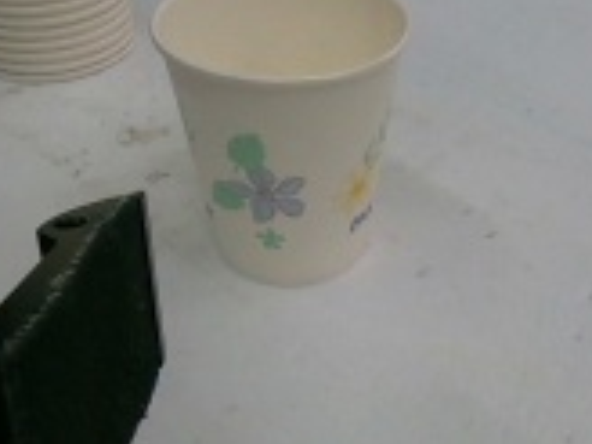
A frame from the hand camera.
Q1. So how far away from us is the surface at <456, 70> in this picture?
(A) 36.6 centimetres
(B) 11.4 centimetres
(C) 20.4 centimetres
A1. (A)

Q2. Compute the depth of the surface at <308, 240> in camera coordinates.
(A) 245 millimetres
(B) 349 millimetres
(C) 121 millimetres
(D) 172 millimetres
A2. (A)

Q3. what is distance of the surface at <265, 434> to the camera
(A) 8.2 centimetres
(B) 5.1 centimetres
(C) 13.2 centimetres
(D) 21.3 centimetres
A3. (D)

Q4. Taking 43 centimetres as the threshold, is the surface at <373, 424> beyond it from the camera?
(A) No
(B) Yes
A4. (A)

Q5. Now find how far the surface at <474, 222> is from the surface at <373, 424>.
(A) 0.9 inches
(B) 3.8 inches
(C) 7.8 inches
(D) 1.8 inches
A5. (B)

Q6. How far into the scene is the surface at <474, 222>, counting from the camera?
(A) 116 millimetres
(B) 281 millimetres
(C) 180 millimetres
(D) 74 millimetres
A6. (B)

